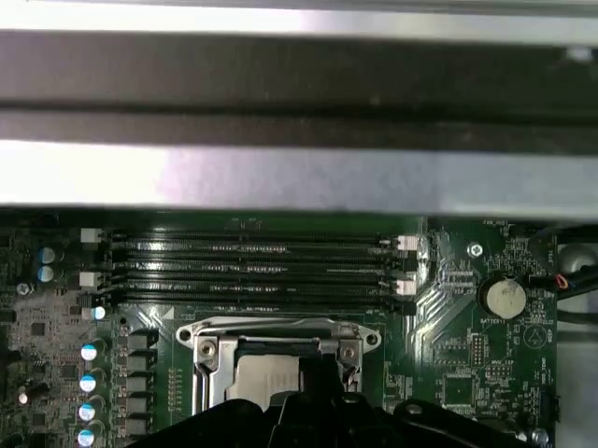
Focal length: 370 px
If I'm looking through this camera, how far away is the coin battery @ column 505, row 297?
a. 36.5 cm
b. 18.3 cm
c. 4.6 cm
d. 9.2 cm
b
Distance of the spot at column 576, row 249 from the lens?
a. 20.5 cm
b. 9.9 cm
a
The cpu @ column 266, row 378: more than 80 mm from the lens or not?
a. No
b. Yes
b
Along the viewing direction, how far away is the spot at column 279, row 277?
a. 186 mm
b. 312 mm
a
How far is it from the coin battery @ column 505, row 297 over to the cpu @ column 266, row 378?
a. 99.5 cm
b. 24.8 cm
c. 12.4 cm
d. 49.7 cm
c
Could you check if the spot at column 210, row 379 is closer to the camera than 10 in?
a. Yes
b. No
a
